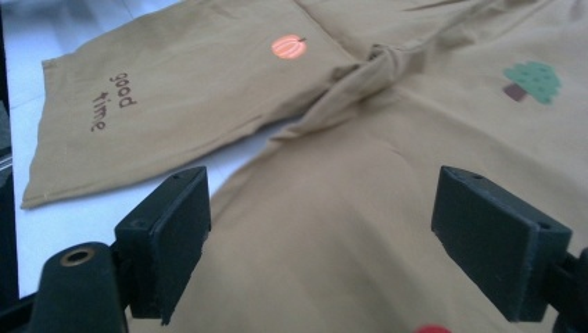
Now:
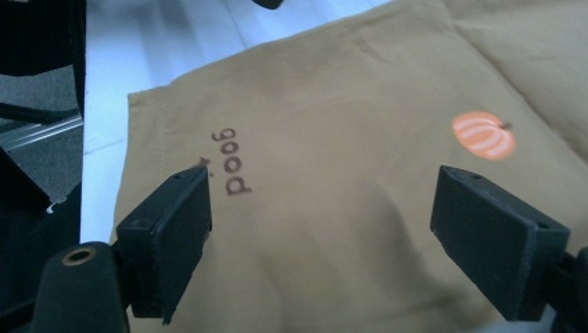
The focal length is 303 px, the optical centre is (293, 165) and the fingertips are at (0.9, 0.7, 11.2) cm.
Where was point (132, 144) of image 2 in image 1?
[49, 94]
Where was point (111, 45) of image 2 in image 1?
[26, 38]
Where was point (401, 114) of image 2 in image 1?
[240, 45]
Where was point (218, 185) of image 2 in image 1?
[114, 104]
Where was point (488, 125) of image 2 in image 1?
[292, 41]
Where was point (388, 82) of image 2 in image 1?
[234, 29]
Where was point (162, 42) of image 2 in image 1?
[70, 29]
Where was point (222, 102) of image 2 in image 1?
[116, 57]
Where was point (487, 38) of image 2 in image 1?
out of view
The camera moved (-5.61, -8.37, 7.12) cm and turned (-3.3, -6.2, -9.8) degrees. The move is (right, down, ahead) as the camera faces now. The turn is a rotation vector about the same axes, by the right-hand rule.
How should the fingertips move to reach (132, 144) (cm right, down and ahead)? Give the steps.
Same point in image 1: (49, 94)
Lens distortion: small
Without the rotation = (49, 94) rotated by (3.3, 6.2, 9.8) degrees = (111, 46)
Shift in y = 46 − 144 = -98 px
Pixels from centre = 46 − 165 = -119 px
Depth = (focal length × move down − pixels from centre × move ahead) ÷ shift = (303 × (-8.37) − (-119) × 7.12) ÷ (-98) = (-2536.11 − (-847.28)) ÷ (-98) = -1688.83 ÷ (-98) = 17.2 cm
Right of the camera = (x − centre x) × depth ÷ focal length = (132 − 293) × 17.2 ÷ 303 = -9.1 cm
Down from the camera = (y − centre y) × depth ÷ focal length = (144 − 165) × 17.2 ÷ 303 = -1.2 cm
From the fingertips = (right, down, depth) − fingertips = (-9.1, -1.2, 17.2) − (0.9, 0.7, 11.2) = (-10.0, -1.9, 6.0) cm
Would the fingertips close on that exact spot? no
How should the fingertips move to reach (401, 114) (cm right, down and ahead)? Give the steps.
Same point in image 1: (240, 45)
Lens distortion: small
Without the rotation = (240, 45) rotated by (3.3, 6.2, 9.8) degrees = (295, 21)
Shift in x = 295 − 401 = -106 px
Pixels from centre = 295 − 293 = 2 px
Depth = (focal length × move right − pixels from centre × move ahead) ÷ shift = (303 × (-5.61) − 2 × 7.12) ÷ (-106) = (-1699.83 − 14.24) ÷ (-106) = -1714.07 ÷ (-106) = 16.2 cm
Right of the camera = (x − centre x) × depth ÷ focal length = (401 − 293) × 16.2 ÷ 303 = 5.8 cm
Down from the camera = (y − centre y) × depth ÷ focal length = (114 − 165) × 16.2 ÷ 303 = -2.7 cm
From the fingertips = (right, down, depth) − fingertips = (5.8, -2.7, 16.2) − (0.9, 0.7, 11.2) = (4.9, -3.4, 5.0) cm
Would the fingertips close on that exact spot? no
